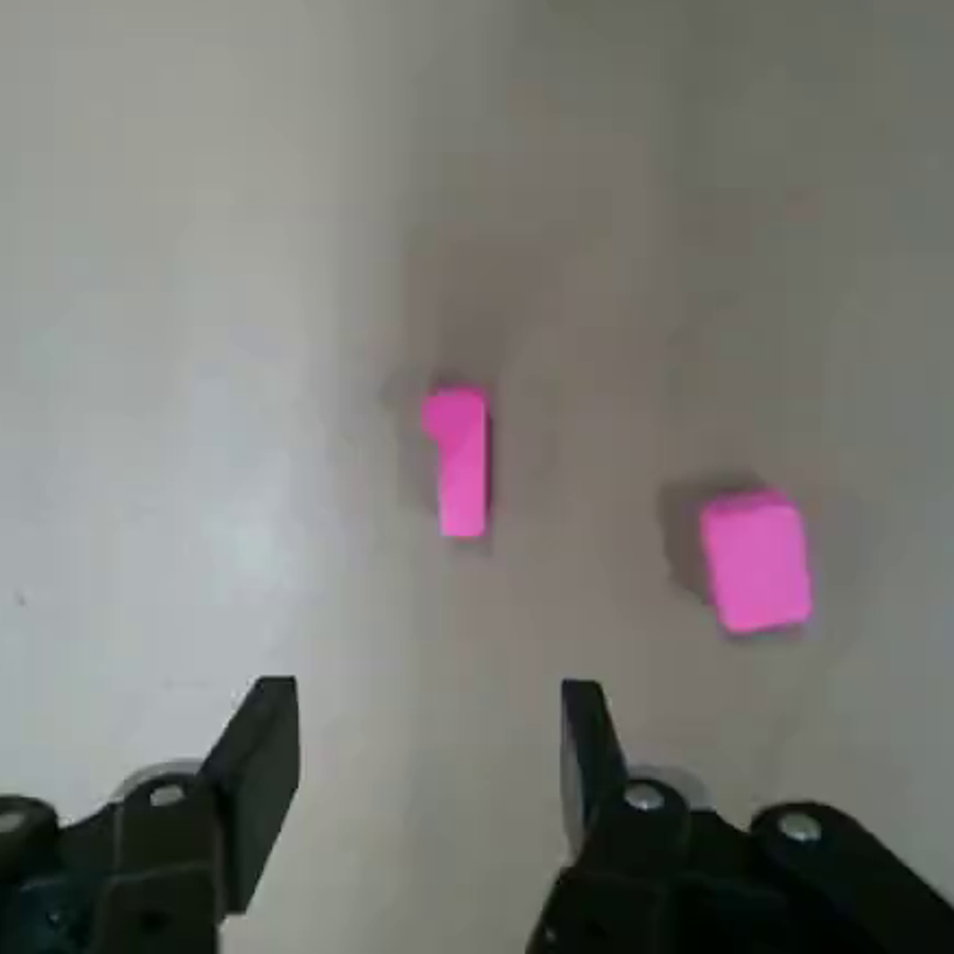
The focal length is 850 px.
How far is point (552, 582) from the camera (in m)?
0.233
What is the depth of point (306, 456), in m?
0.228
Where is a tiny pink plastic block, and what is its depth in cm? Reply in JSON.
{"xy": [750, 530], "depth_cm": 21.3}
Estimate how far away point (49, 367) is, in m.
0.225
